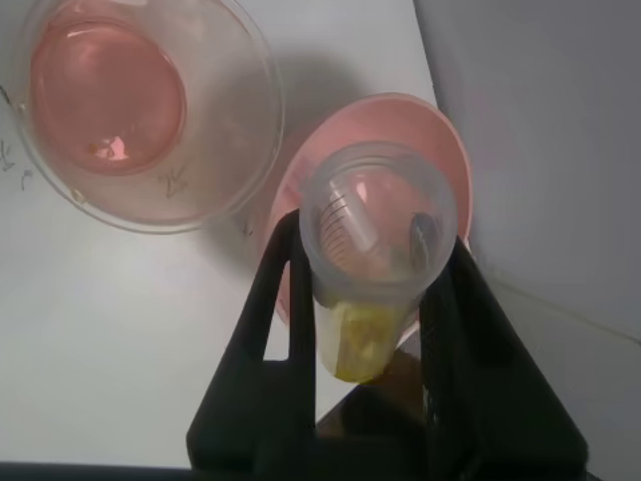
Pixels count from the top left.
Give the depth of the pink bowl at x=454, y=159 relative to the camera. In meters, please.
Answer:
0.268
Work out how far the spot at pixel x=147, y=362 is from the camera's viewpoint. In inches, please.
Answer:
10.4
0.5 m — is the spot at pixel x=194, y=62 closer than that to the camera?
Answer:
Yes
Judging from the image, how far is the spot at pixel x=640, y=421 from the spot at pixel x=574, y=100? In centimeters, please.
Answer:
30.3
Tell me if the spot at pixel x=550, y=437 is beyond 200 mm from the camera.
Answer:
No
